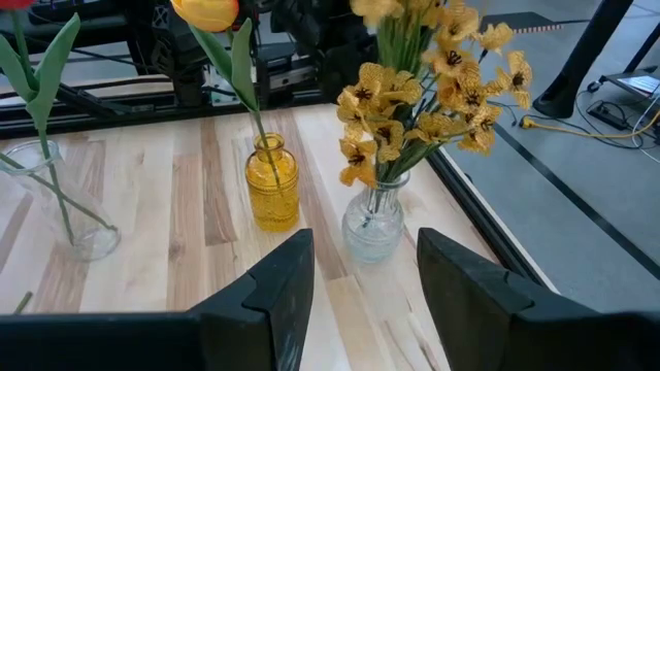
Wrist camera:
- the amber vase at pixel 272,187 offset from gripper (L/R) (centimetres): 8 left
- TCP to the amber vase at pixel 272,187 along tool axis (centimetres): 27
